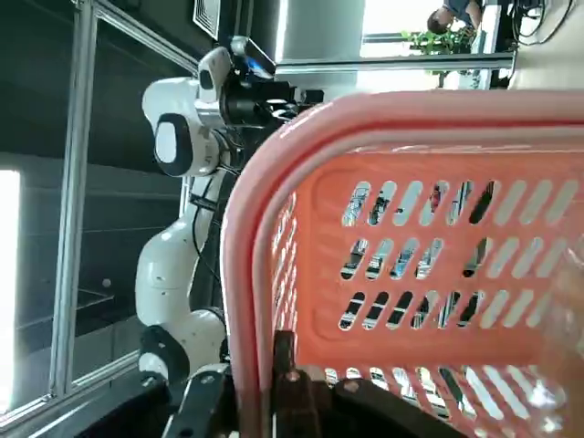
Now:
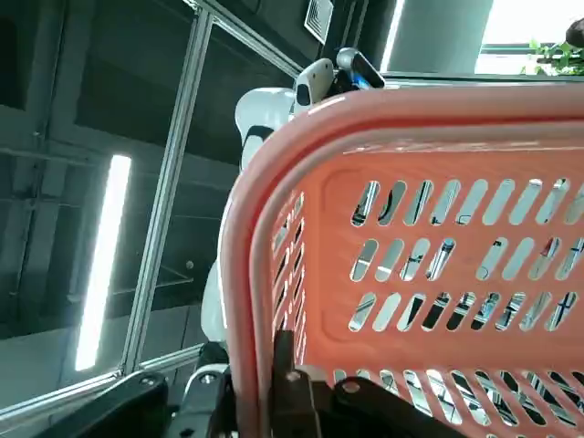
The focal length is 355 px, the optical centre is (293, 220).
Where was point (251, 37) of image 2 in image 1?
[140, 31]
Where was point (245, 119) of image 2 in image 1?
[153, 109]
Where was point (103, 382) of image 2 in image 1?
[33, 408]
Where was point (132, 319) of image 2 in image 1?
[56, 337]
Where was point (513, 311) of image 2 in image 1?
hidden
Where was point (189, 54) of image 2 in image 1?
[77, 51]
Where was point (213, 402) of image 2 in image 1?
on the gripper
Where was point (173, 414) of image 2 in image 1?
on the gripper
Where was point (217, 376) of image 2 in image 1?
on the gripper
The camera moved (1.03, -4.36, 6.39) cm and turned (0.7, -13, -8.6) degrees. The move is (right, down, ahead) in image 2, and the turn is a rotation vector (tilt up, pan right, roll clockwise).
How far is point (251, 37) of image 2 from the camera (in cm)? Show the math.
Same point in image 1: (140, 31)
Lens distortion: small
Without the rotation = (140, 31) rotated by (-0.7, 13, 8.6) degrees = (256, 34)
Shift in x = 256 - 251 = 5 px, too small to triangulate
Depth by eye ≈ 114.4 cm
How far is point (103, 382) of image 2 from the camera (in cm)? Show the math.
Same point in image 1: (33, 408)
Lens distortion: small
Without the rotation = (33, 408) rotated by (-0.7, 13, 8.6) degrees = (118, 358)
Shift in y = 358 - 382 = -24 px
Pixels from centre = 358 - 220 = 138 px
Depth = (focal length × move down - pixels from centre × move ahead) / shift = (355 × (-4.36) - 138 × 6.39) / (-24) = (-1547.8 - 881.82) / (-24) = -2429.62 / (-24) = 101.2 cm
